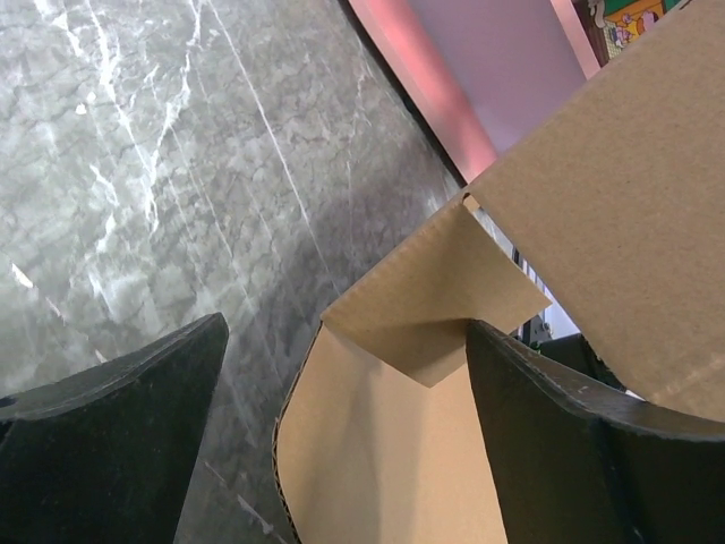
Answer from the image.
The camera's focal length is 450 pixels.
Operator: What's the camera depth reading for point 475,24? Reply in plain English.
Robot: The z-distance from the camera to point 475,24 is 615 mm.
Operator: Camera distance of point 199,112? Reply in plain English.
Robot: Seen from the camera, point 199,112 lies at a depth of 254 mm.
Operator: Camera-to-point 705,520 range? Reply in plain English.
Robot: Measured from the camera, point 705,520 is 51 mm away.
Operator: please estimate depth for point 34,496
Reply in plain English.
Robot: The scene depth at point 34,496 is 66 mm.
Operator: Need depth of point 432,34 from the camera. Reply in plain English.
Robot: Point 432,34 is at a depth of 635 mm.
